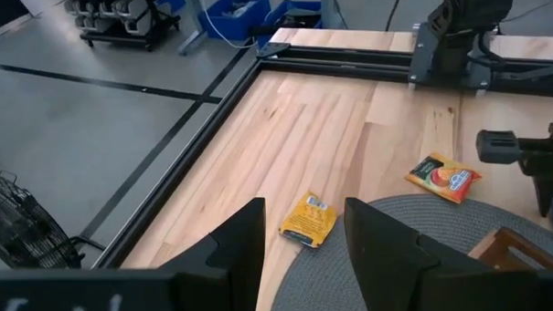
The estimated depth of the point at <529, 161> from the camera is 31 cm.
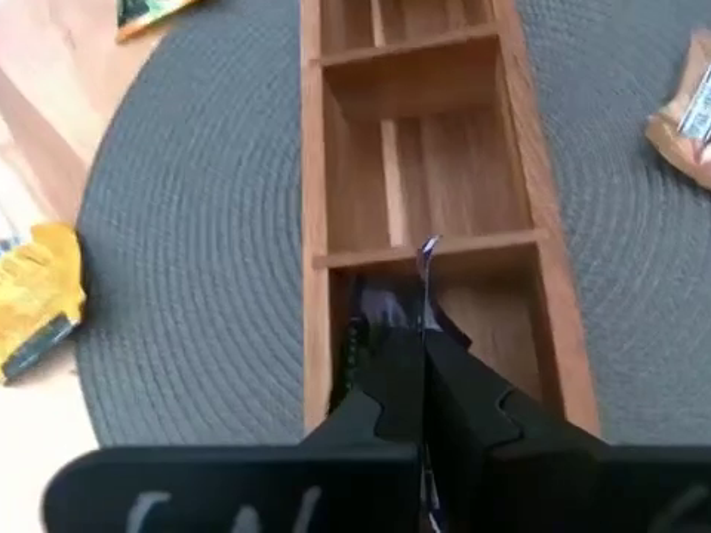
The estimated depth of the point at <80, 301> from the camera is 21 cm.
